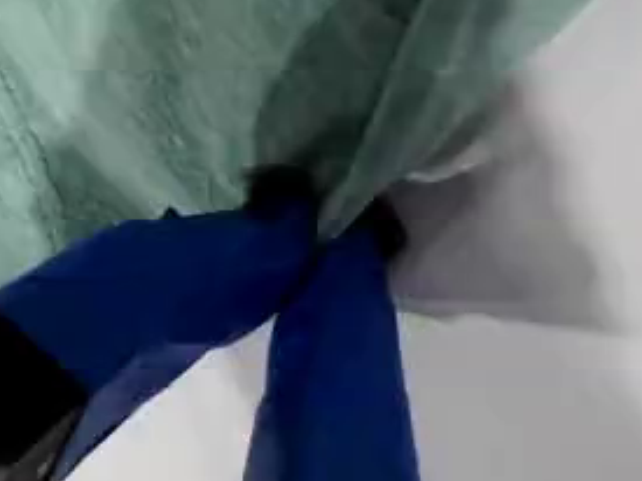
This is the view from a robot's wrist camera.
Question: So how far away from us is the point at <496, 470> in this picture? Reply in plain English.
Answer: Measured from the camera, the point at <496, 470> is 16.0 cm away.

Question: In the actual world, the point at <596, 314> is how far from the point at <636, 428>? Reply in plain English.
Answer: distance from the point at <596, 314> to the point at <636, 428> is roughly 1.7 cm

Question: I'd like the distance from the camera to the point at <437, 330>. Reply in plain English.
Answer: The camera's distance to the point at <437, 330> comes out to 15.4 cm.

Question: Estimate how far from the lens the point at <596, 314> is. Reply in plain English.
Answer: In this image, the depth of the point at <596, 314> is roughly 14.2 cm.

